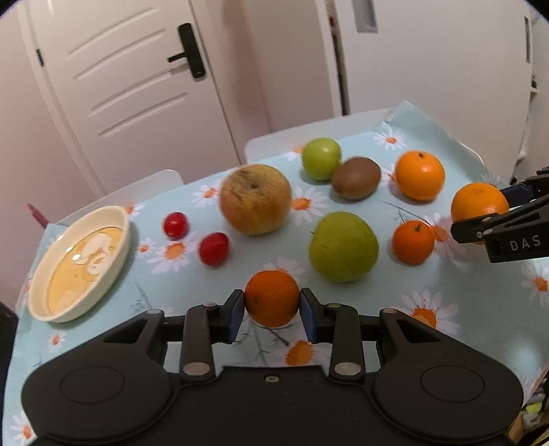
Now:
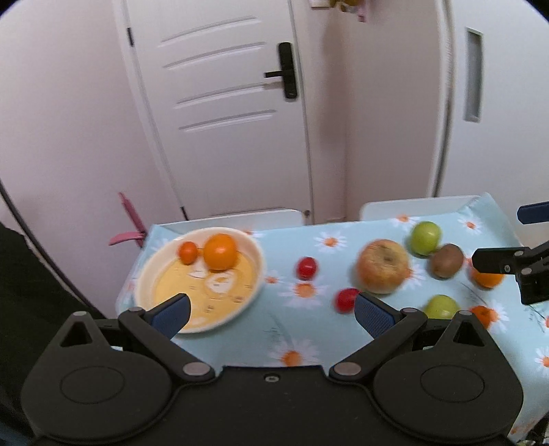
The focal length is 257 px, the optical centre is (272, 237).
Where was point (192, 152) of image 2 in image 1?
[115, 154]
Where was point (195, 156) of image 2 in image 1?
[118, 158]
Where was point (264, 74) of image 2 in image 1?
[168, 60]
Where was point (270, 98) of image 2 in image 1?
[179, 82]
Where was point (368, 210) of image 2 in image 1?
[254, 148]
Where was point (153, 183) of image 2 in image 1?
[85, 195]
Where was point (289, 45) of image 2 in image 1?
[189, 25]
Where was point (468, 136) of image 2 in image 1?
[368, 48]
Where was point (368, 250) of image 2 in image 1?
[227, 181]
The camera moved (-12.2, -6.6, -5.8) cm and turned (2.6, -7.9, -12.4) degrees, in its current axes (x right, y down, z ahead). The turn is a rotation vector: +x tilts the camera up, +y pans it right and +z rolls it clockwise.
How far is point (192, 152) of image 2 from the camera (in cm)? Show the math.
In image 1: (115, 154)
Lens distortion: too large to triangulate
Depth ≈ 126.0 cm
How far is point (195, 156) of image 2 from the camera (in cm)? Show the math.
In image 1: (118, 158)
Lens distortion: too large to triangulate
Depth ≈ 127.8 cm
